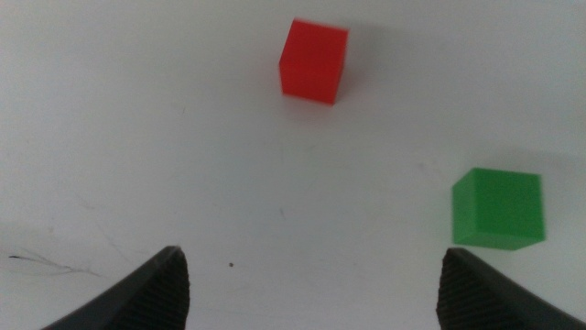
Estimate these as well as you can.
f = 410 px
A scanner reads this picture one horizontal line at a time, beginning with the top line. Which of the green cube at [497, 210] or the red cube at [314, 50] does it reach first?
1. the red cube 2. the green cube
1
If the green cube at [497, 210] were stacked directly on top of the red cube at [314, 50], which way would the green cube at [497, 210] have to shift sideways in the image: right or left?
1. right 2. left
2
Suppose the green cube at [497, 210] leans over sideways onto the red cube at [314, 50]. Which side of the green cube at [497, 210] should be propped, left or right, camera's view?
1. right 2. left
2
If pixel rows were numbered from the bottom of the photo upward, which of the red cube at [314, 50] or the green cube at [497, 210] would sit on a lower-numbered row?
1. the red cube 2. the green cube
2
